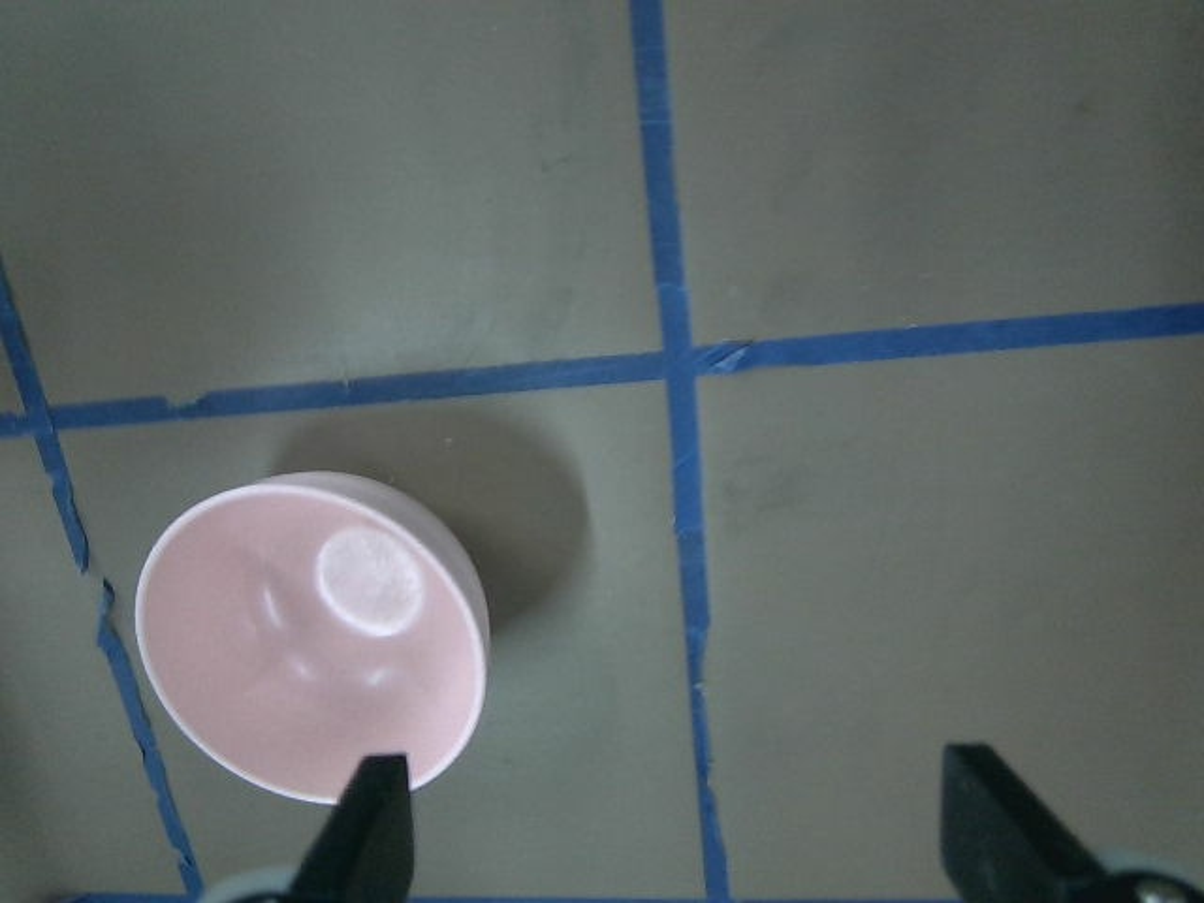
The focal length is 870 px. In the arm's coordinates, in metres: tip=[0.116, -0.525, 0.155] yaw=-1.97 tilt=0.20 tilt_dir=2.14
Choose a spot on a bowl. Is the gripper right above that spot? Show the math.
Bowl: pixel (311, 619)
Going straight down, the gripper lands at: (693, 499)
Error right in the image ≈ -0.149 m
Error up in the image ≈ -0.052 m
Image right, in the arm's axes = (cos(yaw), sin(yaw)) = (cos(-1.97), sin(-1.97)) = (-0.389, -0.921)
Image up, in the arm's axes = (-sin(yaw), cos(yaw)) = (0.921, -0.389)
Move = error right · image right + error up · image up = -0.149 · (-0.389, -0.921) + (-0.052) · (0.921, -0.389) = (0.010, 0.157) m
Goal = tip + move = (0.116, -0.525) + (0.010, 0.157) = (0.126, -0.368) m
Length of the move = √(0.010² + 0.157²) = 0.157 m
Lined up (within 0.02 m)? 0.157 ≥ 0.02, so no
